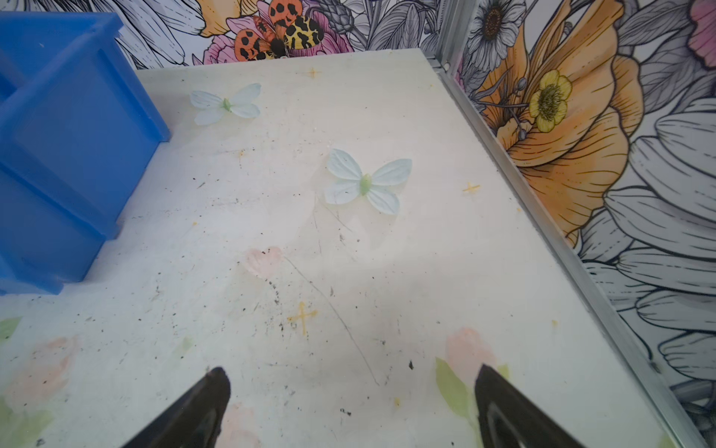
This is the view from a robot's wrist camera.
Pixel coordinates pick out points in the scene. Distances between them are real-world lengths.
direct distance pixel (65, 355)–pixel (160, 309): 2.7 inches
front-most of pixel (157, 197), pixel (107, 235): pixel (107, 235)
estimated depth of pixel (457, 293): 8.9 inches
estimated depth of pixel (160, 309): 8.4 inches
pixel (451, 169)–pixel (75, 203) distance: 14.5 inches
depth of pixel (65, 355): 7.7 inches
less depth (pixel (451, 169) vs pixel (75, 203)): pixel (75, 203)
